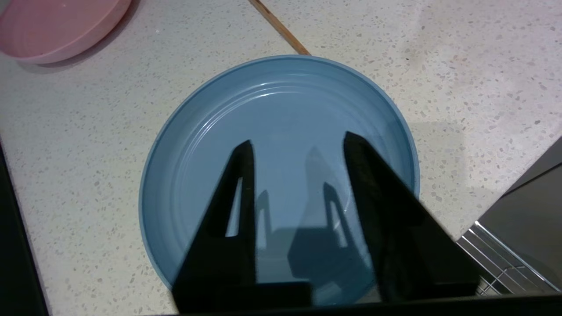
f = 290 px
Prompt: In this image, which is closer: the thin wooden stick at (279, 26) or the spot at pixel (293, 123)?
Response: the spot at pixel (293, 123)

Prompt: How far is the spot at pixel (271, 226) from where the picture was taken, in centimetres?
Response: 20.5 centimetres

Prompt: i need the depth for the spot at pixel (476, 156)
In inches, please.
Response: 7.5 inches

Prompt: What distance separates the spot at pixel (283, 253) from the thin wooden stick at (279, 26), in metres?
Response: 0.217 metres

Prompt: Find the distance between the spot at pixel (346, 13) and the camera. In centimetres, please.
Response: 27.5 centimetres

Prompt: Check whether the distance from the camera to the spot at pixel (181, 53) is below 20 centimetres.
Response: no

